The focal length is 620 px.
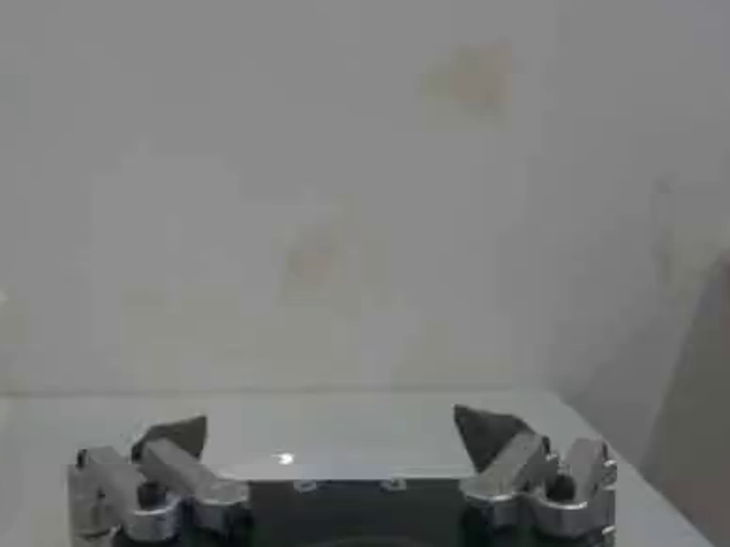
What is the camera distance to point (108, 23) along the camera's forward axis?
38.5cm

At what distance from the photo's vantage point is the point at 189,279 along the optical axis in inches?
16.76

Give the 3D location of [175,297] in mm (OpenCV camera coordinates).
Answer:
(-135, 17, 426)

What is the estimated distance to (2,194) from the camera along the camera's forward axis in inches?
15.31

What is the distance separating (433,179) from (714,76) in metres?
0.208

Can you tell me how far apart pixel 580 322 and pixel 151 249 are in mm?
323

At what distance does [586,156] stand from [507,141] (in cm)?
6.0

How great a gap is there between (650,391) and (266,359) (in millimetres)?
300

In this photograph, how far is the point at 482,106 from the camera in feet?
1.431

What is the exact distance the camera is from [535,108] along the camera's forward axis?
44.2cm

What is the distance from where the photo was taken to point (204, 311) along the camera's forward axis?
0.433m

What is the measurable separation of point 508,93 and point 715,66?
0.147 meters

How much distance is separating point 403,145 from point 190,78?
0.500 ft

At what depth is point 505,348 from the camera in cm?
48.1

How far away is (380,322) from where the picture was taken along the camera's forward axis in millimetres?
463

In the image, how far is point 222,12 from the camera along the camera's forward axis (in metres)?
0.397

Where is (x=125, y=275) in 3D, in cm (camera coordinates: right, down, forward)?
(-16.8, 0.1, 41.4)

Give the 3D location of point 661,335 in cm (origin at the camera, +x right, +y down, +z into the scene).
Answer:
(22.6, 4.8, 49.3)
